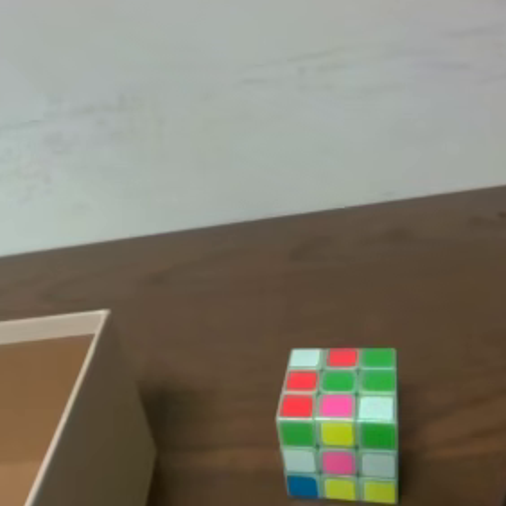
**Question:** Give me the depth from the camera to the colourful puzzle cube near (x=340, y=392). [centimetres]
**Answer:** 28.0 centimetres

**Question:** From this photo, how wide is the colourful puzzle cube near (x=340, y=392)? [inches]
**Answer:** 2.1 inches

